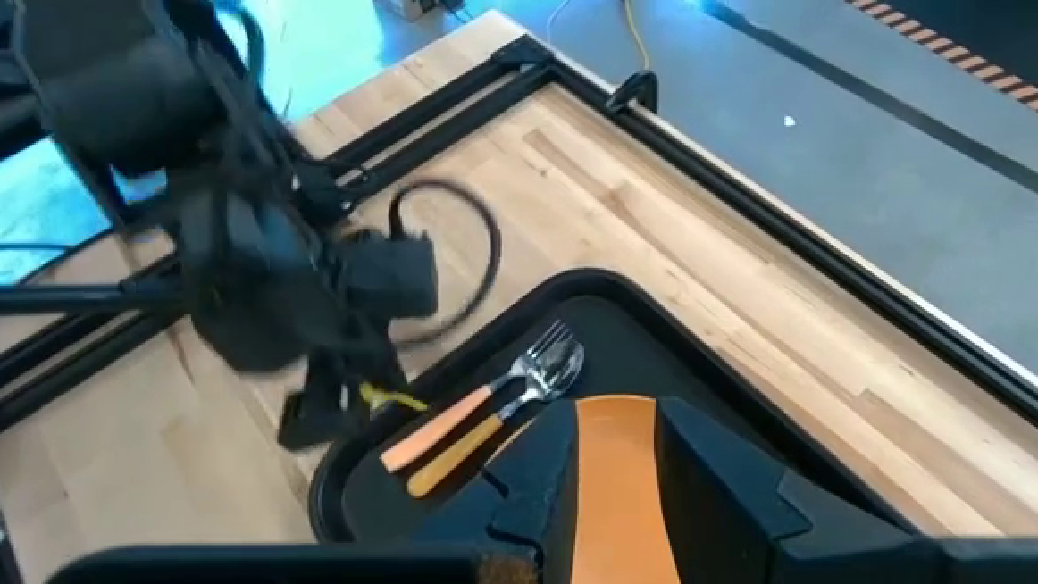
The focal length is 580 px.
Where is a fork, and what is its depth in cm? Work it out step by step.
Pixel: (438, 427)
Edges: (384, 467), (567, 328)
Span in the image = sqrt((567 - 384)^2 + (467 - 328)^2) = 230 px
Physical span: about 20.9 cm
Distance from the camera = focal length * physical span / span in the image = 580 * 20.9 / 230 = 52.7 cm
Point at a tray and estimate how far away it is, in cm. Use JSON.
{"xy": [649, 359], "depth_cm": 54.3}
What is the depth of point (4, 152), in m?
0.738
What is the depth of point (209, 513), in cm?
50.4
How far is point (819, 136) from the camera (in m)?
1.815
